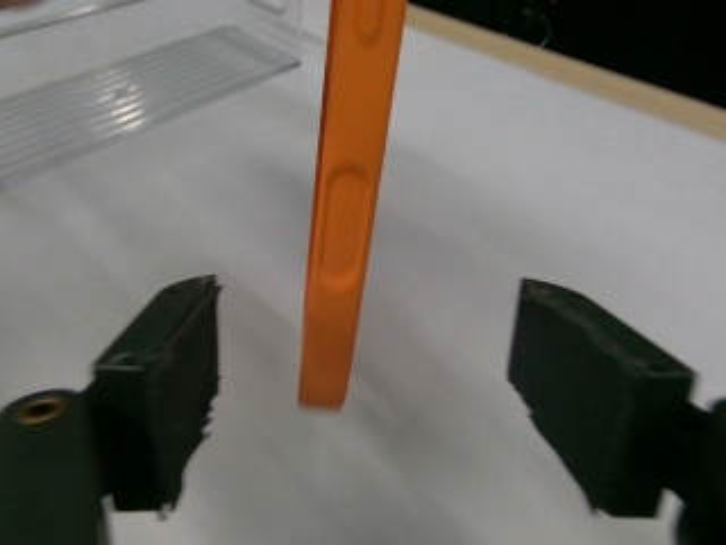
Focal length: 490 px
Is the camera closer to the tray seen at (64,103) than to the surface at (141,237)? no
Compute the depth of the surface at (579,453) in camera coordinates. 82 mm
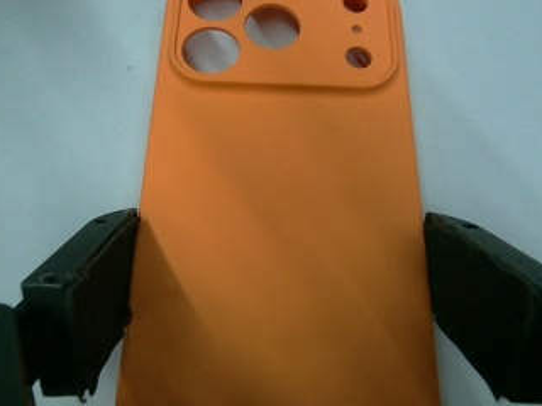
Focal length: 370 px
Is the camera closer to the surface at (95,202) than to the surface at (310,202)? no
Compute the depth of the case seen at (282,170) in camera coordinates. 89 mm
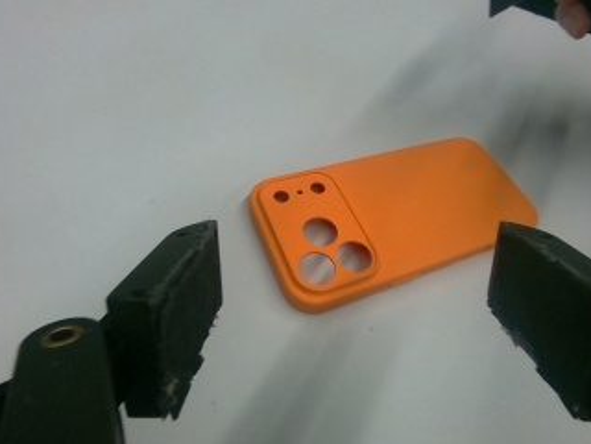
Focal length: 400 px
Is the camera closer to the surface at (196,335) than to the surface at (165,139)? yes
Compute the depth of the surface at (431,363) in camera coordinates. 175 mm
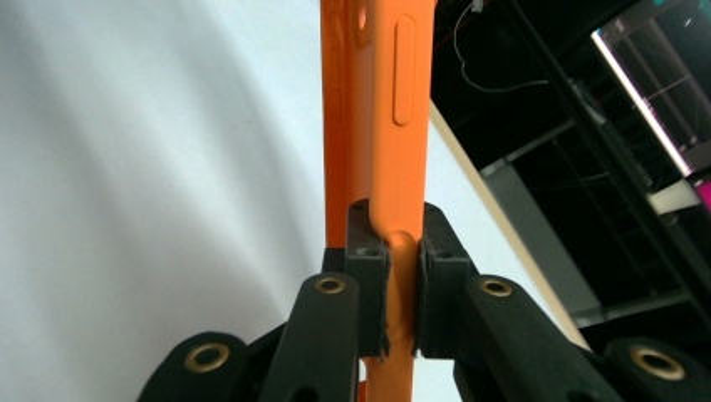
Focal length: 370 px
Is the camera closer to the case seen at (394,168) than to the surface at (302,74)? yes
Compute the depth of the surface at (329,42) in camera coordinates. 109 mm
